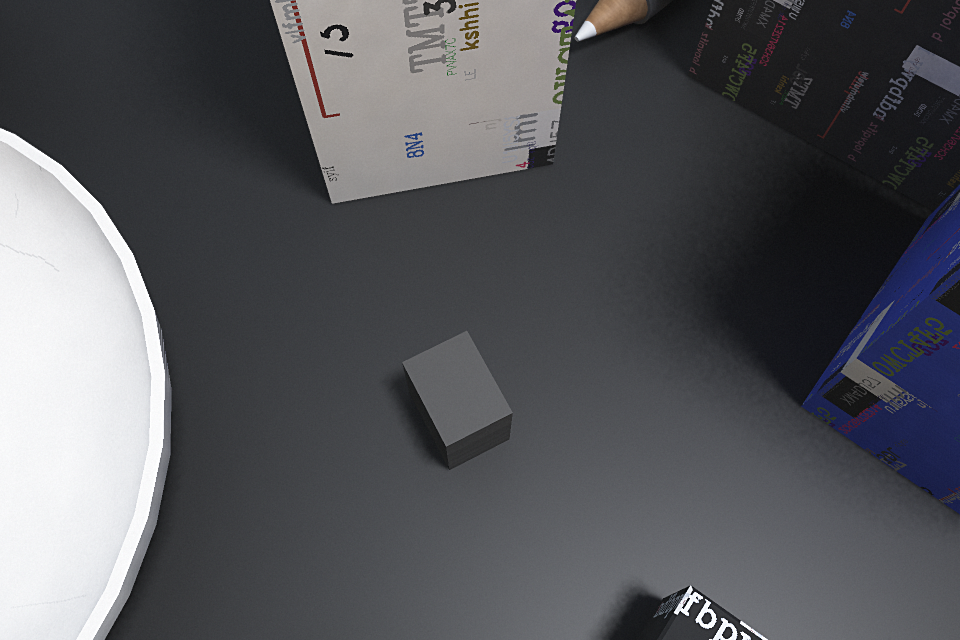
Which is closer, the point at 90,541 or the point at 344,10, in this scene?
the point at 344,10

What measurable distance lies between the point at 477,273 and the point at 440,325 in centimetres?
2.0

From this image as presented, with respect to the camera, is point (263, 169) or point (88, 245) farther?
point (263, 169)

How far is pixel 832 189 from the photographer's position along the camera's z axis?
28.1 centimetres

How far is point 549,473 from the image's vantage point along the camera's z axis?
248mm

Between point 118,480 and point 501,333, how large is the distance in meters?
0.109

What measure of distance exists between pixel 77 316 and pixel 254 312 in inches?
1.86

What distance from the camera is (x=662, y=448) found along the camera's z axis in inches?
9.88

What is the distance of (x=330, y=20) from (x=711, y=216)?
132 mm

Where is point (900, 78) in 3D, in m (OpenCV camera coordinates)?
(0.113, -0.065, 0.245)

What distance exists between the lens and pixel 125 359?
236 millimetres

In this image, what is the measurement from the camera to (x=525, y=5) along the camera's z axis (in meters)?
0.214

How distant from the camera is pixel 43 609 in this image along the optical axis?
224mm

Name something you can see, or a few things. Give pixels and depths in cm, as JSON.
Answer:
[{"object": "block", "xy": [458, 399], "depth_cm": 22.8}]

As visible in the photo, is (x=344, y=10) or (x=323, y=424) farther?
(x=323, y=424)

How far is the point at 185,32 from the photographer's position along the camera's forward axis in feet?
0.994

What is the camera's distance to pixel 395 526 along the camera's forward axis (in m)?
0.243

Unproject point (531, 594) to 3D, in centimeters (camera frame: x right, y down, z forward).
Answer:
(1.3, 7.1, 23.7)
